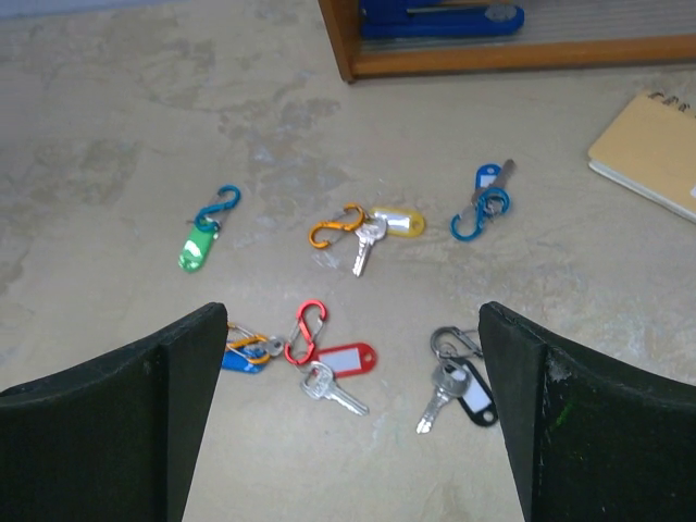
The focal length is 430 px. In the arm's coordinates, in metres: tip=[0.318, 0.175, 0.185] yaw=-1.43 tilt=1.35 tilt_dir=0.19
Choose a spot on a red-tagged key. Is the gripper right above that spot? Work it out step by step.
Red-tagged key: at (349, 359)
Going straight down, the gripper lands at: (407, 392)
Error right in the picture ≈ -0.040 m
Error up in the picture ≈ 0.024 m
Picture right, in the arm's axes = (cos(yaw), sin(yaw)) = (cos(-1.43), sin(-1.43)) = (0.140, -0.990)
Picture up, in the arm's axes = (-sin(yaw), cos(yaw)) = (0.990, 0.140)
Move = error right × picture right + error up × picture up = -0.040 × (0.140, -0.990) + 0.024 × (0.990, 0.140) = (0.018, 0.043) m
Target = tip + move = (0.318, 0.175) + (0.018, 0.043) = (0.336, 0.218) m
Distance to move = √(0.018² + 0.043²) = 0.047 m
Lined up (within 0.02 m)? 0.047 ≥ 0.02, so no
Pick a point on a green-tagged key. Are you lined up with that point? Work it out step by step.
Green-tagged key: at (207, 228)
Going straight down, the gripper lands at: (407, 392)
Error right in the picture ≈ -0.166 m
Error up in the picture ≈ 0.145 m
Picture right, in the arm's axes = (cos(yaw), sin(yaw)) = (cos(-1.43), sin(-1.43)) = (0.140, -0.990)
Picture up, in the arm's axes = (-sin(yaw), cos(yaw)) = (0.990, 0.140)
Move = error right × picture right + error up × picture up = -0.166 × (0.140, -0.990) + 0.145 × (0.990, 0.140) = (0.120, 0.185) m
Target = tip + move = (0.318, 0.175) + (0.120, 0.185) = (0.438, 0.360) m
Distance to move = √(0.120² + 0.185²) = 0.221 m
Lined up (within 0.02 m)? 0.221 ≥ 0.02, so no
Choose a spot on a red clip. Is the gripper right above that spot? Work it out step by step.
Red clip: at (300, 326)
Going straight down, the gripper lands at: (407, 392)
Error right in the picture ≈ -0.078 m
Error up in the picture ≈ 0.050 m
Picture right, in the arm's axes = (cos(yaw), sin(yaw)) = (cos(-1.43), sin(-1.43)) = (0.140, -0.990)
Picture up, in the arm's axes = (-sin(yaw), cos(yaw)) = (0.990, 0.140)
Move = error right × picture right + error up × picture up = -0.078 × (0.140, -0.990) + 0.050 × (0.990, 0.140) = (0.039, 0.084) m
Target = tip + move = (0.318, 0.175) + (0.039, 0.084) = (0.357, 0.259) m
Distance to move = √(0.039² + 0.084²) = 0.093 m
Lined up (within 0.02 m)? 0.093 ≥ 0.02, so no
